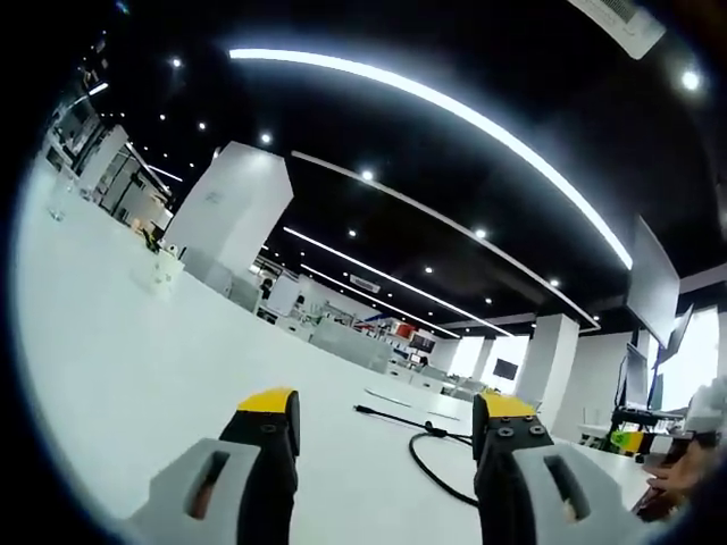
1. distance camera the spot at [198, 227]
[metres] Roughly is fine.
2.2 m
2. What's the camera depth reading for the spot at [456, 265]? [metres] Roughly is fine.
4.3 m
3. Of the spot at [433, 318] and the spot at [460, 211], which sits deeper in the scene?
the spot at [433, 318]
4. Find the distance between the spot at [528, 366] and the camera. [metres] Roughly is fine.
3.8 m
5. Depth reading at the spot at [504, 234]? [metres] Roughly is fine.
3.0 m
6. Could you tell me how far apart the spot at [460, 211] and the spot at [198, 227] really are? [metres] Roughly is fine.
3.4 m
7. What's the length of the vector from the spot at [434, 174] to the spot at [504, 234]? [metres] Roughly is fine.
1.3 m
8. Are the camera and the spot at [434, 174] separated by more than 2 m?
yep
